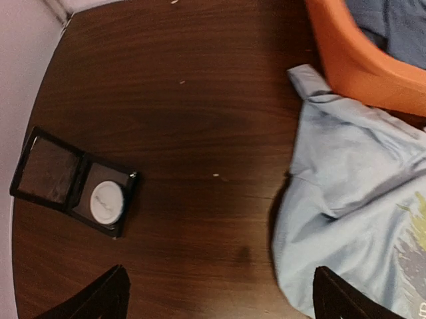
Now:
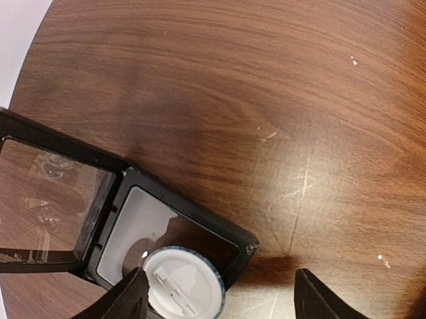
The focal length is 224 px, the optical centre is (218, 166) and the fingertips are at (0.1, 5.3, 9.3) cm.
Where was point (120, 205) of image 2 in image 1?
[82, 171]
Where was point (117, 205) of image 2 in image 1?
[81, 171]
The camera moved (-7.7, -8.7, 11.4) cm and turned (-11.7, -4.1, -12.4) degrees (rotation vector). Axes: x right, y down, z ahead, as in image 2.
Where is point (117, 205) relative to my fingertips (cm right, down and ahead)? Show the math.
Match in image 1: (81, 171)
Lens distortion: too large to triangulate
Depth ~ 10.0 cm
Right of the camera ~ -4.9 cm
Down from the camera ~ 1.9 cm
From the fingertips = (right, down, depth) - fingertips = (-4.9, 1.9, 10.0) - (0.1, 5.3, 9.3) = (-5.0, -3.4, 0.7) cm
If I closed now, would that point be between the fingertips? no
